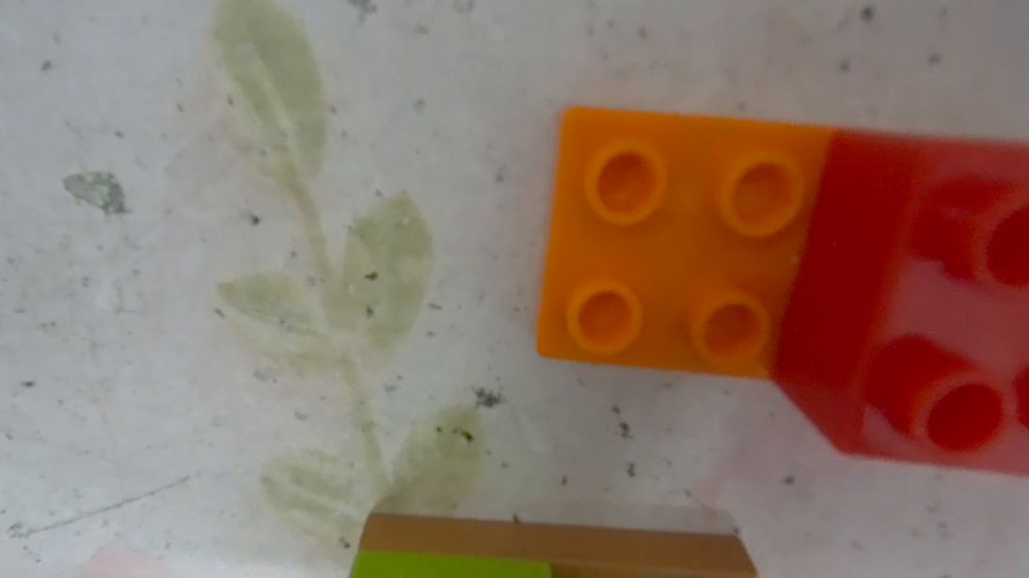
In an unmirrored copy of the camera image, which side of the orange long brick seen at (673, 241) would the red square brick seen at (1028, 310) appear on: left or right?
Right.
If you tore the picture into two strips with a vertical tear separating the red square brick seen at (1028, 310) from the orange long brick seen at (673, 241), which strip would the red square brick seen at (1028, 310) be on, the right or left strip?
Right.
